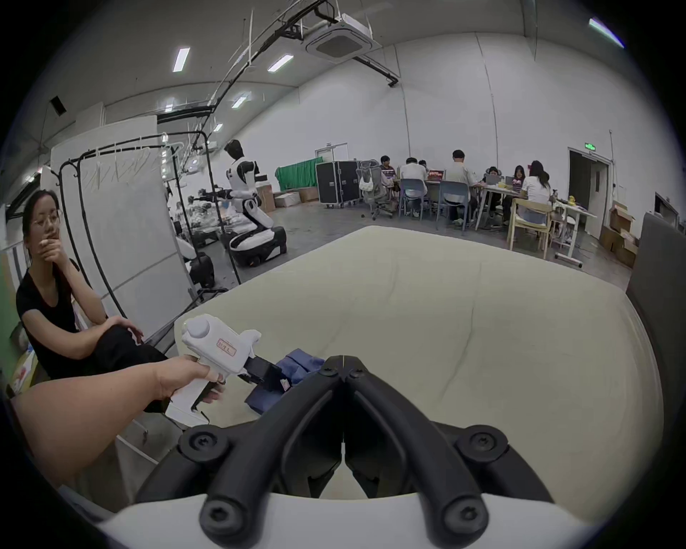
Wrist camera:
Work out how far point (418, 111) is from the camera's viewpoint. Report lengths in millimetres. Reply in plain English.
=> From the viewpoint of this photo, point (418, 111) is 4328 mm away.
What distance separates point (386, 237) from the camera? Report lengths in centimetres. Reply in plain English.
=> The estimated depth of point (386, 237) from the camera is 128.4 cm.
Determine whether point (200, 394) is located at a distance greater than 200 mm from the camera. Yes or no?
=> yes
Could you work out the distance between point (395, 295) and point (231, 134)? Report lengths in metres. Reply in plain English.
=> The direct distance between point (395, 295) and point (231, 134) works out to 11.915 m.
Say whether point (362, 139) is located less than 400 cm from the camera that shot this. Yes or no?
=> no
